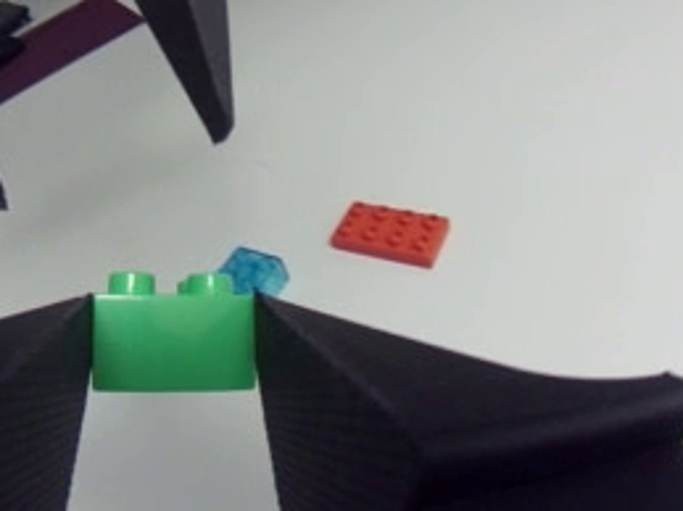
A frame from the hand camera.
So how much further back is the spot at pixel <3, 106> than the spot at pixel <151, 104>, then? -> 93 mm
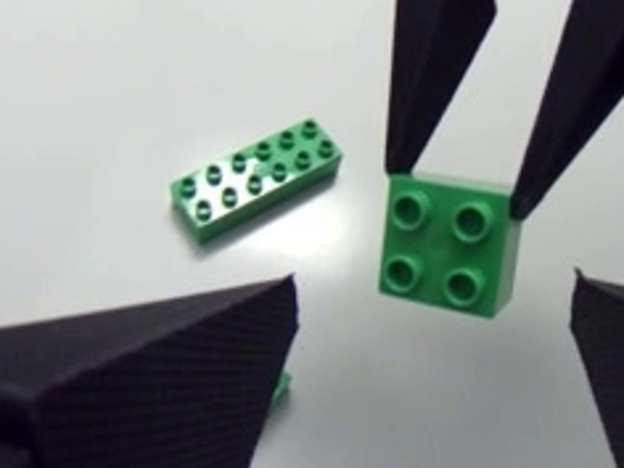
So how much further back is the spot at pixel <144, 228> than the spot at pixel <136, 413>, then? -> 248 mm
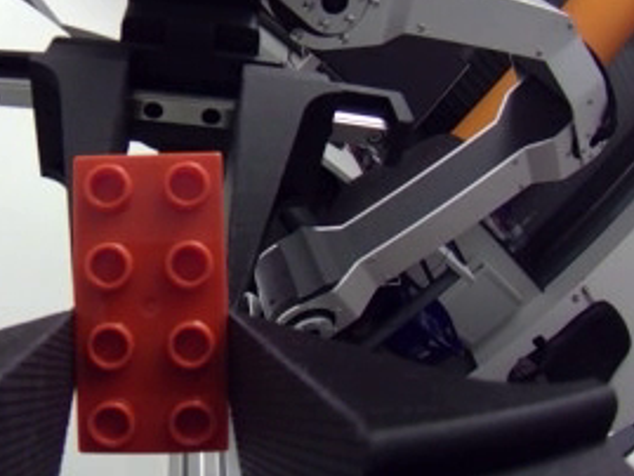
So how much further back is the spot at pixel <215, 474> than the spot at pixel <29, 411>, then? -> 299 mm
